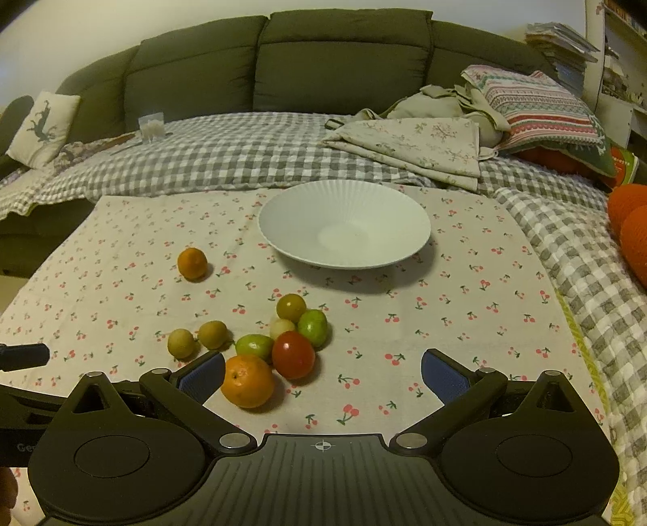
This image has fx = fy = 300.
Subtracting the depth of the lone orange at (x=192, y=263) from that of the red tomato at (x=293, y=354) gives -9.9 centimeters.
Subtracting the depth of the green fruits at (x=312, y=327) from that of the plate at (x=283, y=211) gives 14.0 centimeters.
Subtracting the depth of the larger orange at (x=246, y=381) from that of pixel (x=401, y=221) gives 18.4 centimeters.
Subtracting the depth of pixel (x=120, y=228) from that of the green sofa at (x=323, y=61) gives 36.9 centimeters.
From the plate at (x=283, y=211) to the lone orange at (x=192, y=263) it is 14.2 centimeters.
